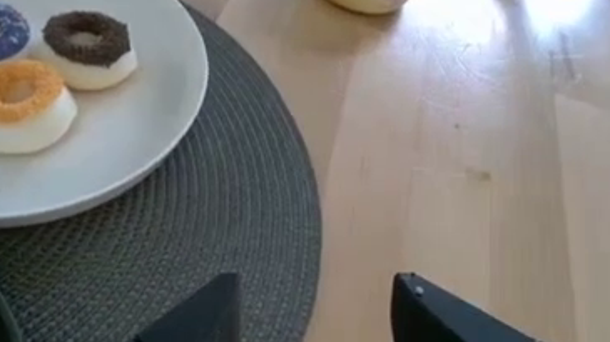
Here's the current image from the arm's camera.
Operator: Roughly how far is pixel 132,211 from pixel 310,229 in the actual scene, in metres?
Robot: 0.086 metres
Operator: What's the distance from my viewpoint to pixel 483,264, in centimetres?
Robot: 28.4 centimetres
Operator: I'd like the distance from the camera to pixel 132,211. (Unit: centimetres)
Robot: 24.9 centimetres
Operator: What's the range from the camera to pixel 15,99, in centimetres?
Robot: 24.5 centimetres
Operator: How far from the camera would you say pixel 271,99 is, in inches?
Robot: 12.7 inches
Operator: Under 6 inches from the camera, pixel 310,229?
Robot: nope
